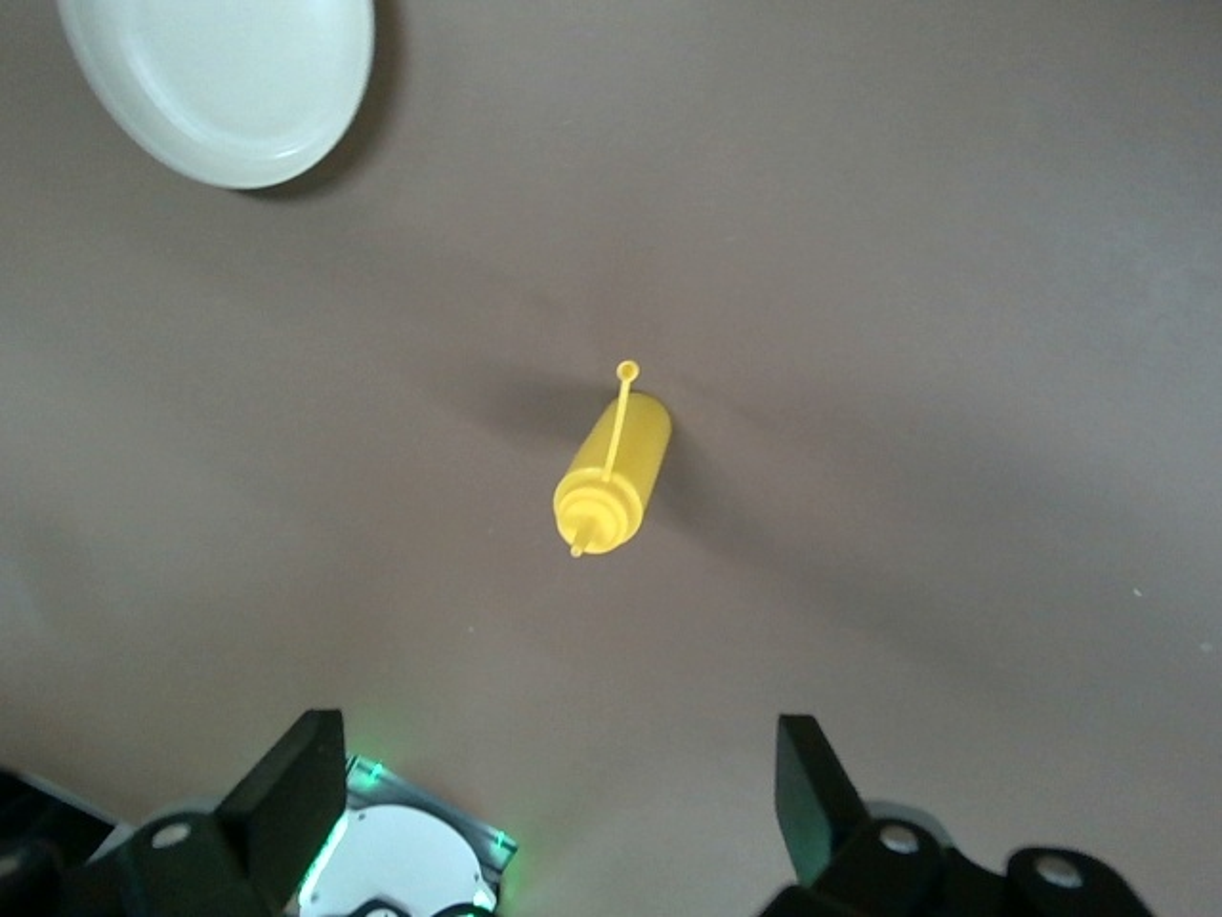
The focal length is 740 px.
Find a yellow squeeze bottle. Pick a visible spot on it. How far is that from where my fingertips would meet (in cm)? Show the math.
Where the fingertips would meet: at (566, 730), depth ≈ 16.4 cm
Yellow squeeze bottle: at (600, 501), depth ≈ 37.5 cm
Ahead = object depth − fingertip depth = 37.5 − 16.4 = 21.1 cm
Right of the fingertips ≈ 0.3 cm
Down from the fingertips ≈ -4.0 cm
Straight-line distance = √(ahead² + right² + down²) = √(21.1² + 0.3² + (-4.0)²) = 21.5 cm
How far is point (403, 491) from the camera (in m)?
0.569
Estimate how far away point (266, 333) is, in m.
0.538
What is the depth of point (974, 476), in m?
0.486
